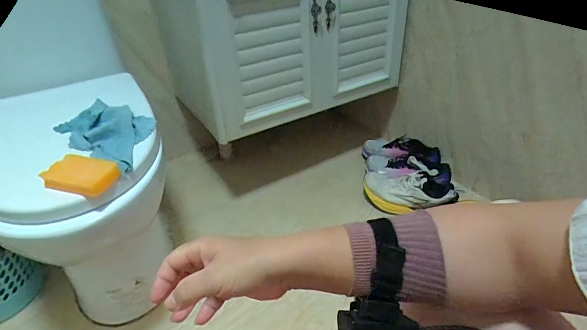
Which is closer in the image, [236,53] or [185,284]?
[185,284]

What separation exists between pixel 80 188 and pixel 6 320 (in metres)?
0.54

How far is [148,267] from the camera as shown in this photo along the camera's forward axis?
0.79m

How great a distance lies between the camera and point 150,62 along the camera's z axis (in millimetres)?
1133

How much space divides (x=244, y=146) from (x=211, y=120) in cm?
19.5

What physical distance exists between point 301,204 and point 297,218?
53mm

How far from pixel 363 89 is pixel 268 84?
328mm

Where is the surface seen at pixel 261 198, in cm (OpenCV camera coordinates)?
(-10.9, 11.4, 118.2)

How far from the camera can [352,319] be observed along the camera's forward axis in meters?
0.32

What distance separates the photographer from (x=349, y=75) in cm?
105.4

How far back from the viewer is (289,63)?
916 mm

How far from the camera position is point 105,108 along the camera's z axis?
71.9 cm

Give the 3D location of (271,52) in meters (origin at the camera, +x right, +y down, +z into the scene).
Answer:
(-0.056, -0.289, 0.896)

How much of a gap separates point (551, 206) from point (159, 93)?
3.878 feet

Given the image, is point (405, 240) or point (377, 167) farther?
point (377, 167)

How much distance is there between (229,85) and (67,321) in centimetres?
66.8

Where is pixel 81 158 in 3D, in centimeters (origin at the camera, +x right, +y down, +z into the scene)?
(-34.5, -1.0, 56.9)

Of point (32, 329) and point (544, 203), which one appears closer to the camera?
point (544, 203)

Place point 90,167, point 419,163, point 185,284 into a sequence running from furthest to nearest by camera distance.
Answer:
point 419,163, point 90,167, point 185,284

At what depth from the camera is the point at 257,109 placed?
0.95 meters

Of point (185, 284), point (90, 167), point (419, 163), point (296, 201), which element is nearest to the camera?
point (185, 284)

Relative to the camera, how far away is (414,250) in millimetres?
313

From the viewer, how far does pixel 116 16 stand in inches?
44.18
